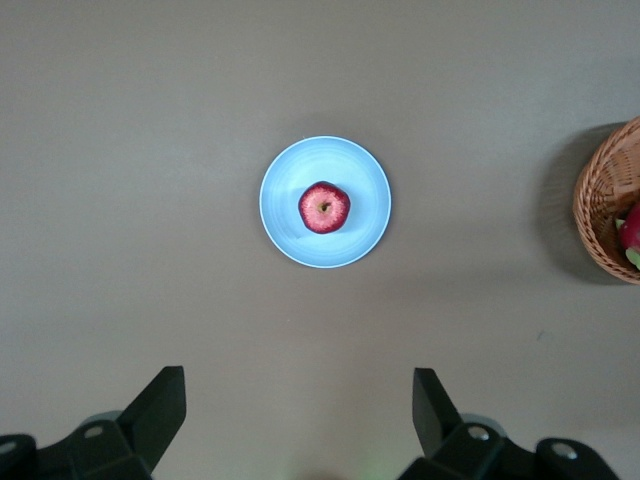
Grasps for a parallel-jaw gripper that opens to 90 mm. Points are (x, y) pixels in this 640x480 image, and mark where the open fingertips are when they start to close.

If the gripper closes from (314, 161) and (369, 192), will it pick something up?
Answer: No

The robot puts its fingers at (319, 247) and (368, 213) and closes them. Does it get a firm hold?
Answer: No

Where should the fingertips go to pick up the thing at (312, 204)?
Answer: [[297, 191], [351, 223]]

